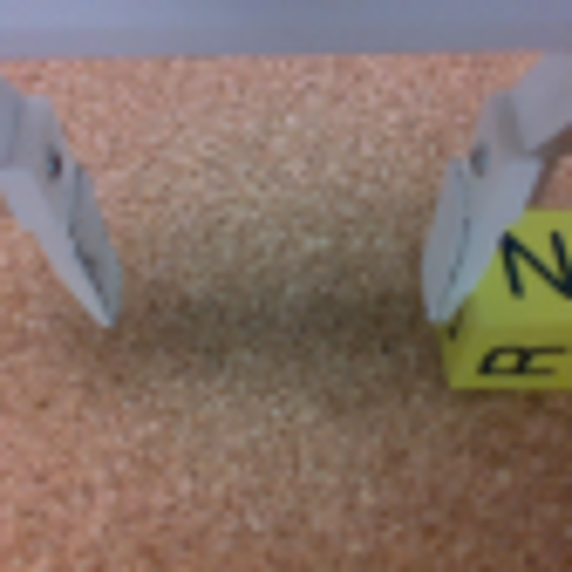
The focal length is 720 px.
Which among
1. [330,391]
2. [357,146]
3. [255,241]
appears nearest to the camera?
[330,391]

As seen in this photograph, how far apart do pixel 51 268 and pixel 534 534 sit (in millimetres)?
152

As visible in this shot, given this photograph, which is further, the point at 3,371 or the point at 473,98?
the point at 473,98

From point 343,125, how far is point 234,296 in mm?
79

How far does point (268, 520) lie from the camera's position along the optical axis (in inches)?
6.88

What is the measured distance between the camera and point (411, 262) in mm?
218

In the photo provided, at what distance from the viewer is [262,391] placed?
194 millimetres

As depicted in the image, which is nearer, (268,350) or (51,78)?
(268,350)

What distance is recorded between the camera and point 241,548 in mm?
171

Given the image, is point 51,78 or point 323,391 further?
point 51,78

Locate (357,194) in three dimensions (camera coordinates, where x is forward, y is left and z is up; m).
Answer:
(0.233, -0.021, 0.030)

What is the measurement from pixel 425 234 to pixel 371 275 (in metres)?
0.024

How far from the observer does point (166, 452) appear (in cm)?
18.4

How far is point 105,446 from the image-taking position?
0.185 meters

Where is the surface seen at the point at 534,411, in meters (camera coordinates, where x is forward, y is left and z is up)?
(0.190, -0.064, -0.033)

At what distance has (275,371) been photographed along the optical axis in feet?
0.647

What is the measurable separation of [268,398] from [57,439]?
5.5 centimetres

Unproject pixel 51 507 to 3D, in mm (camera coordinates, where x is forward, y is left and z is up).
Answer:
(177, 59, -54)

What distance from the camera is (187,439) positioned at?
0.611 ft

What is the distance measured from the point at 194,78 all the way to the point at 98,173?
0.181 ft

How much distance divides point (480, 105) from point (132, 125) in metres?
0.123

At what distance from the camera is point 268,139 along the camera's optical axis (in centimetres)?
24.7

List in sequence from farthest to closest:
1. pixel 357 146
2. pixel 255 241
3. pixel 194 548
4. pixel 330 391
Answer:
pixel 357 146, pixel 255 241, pixel 330 391, pixel 194 548
